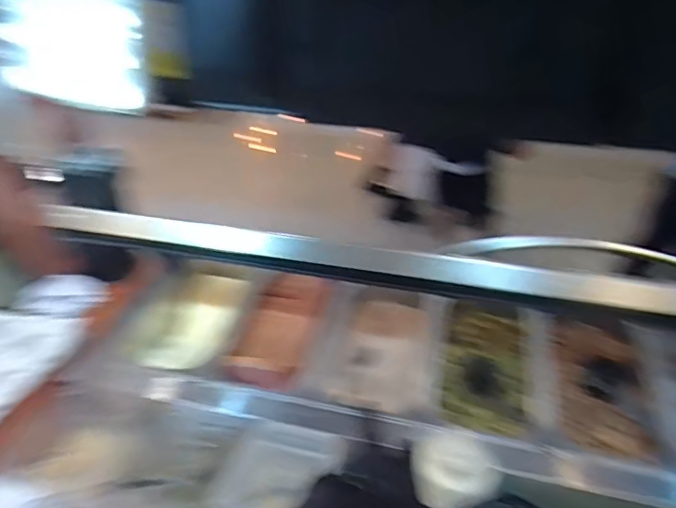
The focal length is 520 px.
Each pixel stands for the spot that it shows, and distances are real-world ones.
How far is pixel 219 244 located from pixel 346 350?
1.135 ft

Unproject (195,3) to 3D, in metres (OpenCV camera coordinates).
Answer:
(-0.202, -0.356, 0.741)

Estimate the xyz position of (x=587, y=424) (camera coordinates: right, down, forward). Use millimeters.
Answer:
(377, 257, 787)

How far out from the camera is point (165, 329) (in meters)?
1.016

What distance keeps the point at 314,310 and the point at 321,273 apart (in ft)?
0.933

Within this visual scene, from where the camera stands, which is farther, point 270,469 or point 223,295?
point 223,295

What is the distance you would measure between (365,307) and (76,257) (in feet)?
1.967

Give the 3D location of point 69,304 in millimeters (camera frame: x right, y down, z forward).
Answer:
(-492, 92, 957)

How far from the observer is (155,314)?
1029 mm

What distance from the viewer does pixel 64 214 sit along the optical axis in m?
0.782

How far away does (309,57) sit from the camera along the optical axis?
0.783m

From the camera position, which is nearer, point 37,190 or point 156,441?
point 156,441

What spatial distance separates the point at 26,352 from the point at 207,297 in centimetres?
35.3

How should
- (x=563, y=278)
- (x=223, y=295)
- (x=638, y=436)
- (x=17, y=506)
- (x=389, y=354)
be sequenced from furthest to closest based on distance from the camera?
1. (x=223, y=295)
2. (x=389, y=354)
3. (x=638, y=436)
4. (x=17, y=506)
5. (x=563, y=278)

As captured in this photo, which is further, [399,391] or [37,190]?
[37,190]

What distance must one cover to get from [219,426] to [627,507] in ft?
1.892

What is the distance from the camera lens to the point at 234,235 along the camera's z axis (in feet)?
2.405

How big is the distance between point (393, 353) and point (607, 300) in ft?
1.329

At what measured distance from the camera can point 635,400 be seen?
0.840 meters

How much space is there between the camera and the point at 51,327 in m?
0.908

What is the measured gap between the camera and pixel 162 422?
0.826 meters

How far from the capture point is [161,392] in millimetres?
851

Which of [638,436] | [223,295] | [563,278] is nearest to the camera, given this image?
[563,278]
